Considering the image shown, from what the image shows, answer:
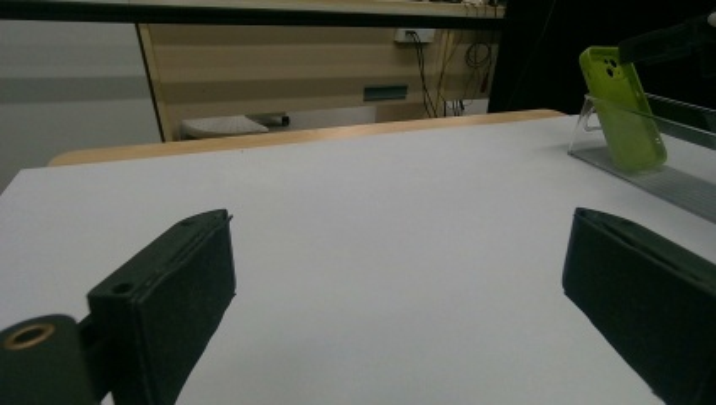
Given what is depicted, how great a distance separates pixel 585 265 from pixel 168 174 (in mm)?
358

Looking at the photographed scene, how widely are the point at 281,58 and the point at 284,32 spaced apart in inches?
3.52

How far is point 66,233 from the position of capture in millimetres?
266

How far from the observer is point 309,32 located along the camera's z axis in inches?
53.25

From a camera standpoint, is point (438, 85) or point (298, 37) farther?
point (438, 85)

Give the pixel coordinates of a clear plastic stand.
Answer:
(666, 172)

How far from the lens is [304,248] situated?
0.268 metres

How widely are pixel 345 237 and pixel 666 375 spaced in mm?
224

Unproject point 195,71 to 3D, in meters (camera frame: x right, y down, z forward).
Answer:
(-0.575, -0.461, 1.281)

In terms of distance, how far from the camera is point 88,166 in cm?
35.8

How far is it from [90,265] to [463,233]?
0.875 ft

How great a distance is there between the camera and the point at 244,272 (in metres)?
0.242

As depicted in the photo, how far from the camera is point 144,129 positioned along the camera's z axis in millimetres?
1280

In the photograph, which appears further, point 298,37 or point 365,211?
point 298,37

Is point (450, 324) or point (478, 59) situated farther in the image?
point (478, 59)

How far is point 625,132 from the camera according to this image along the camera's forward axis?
38.7 centimetres

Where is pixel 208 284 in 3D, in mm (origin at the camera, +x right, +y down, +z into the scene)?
(-32, 17, 78)

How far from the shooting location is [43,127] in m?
1.150
